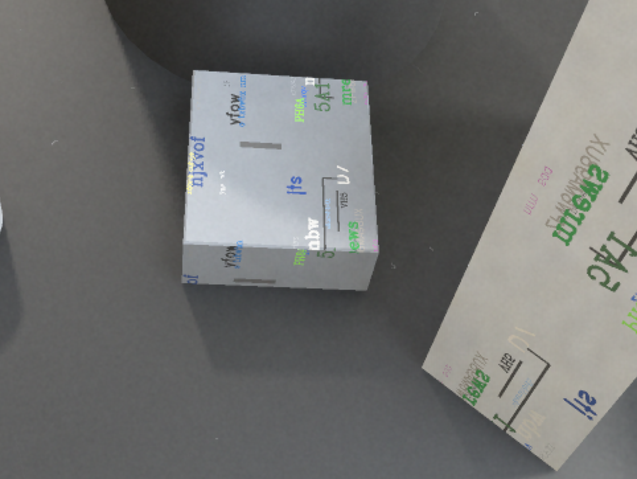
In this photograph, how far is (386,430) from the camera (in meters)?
0.383

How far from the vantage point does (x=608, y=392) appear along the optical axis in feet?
1.086

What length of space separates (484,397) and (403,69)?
16.7cm

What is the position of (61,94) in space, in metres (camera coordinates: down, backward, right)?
(-0.061, -0.447, -0.109)

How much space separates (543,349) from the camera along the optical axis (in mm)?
339

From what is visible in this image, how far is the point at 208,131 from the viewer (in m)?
0.409

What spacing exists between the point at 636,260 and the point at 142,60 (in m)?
0.256

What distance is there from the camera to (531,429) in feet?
1.228

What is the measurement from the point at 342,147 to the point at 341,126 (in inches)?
0.42

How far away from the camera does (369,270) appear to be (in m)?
0.400

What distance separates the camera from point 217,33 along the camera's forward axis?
428 mm

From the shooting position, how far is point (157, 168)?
0.433 meters

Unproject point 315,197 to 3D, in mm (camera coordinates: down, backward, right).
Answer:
(-16, -398, -1)

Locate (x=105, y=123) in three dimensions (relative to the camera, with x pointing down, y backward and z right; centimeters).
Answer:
(-4.8, -44.2, -8.9)

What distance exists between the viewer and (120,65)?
18.11 inches
